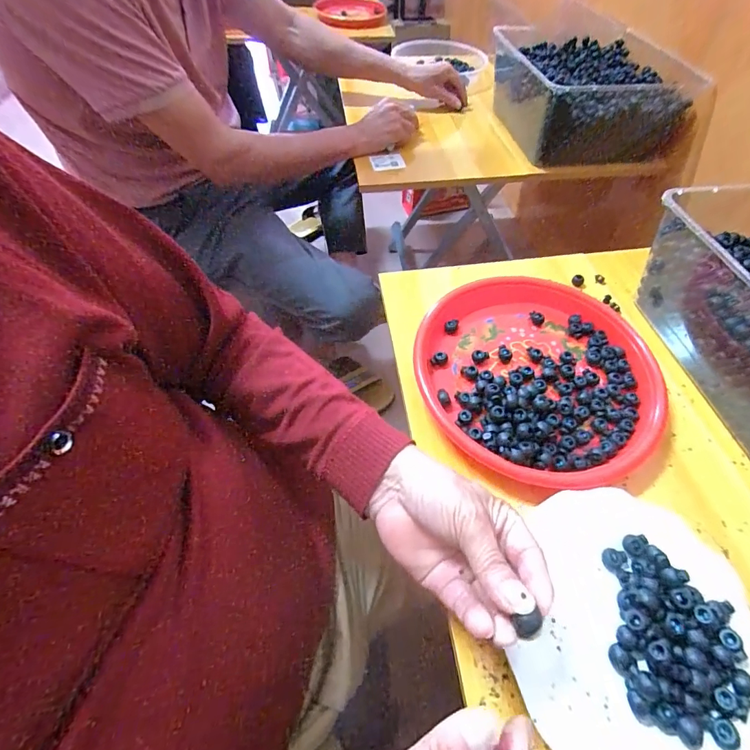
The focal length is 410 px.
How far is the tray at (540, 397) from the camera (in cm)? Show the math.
Edge pixels: (417, 384), (665, 384)
Actual size ≈ 26.9 cm
Size in the image = 665 − 417 = 248 px
Distance from the camera = focal length × actual size ÷ size in the image = 410 × 26.9 ÷ 248 = 44.5 cm
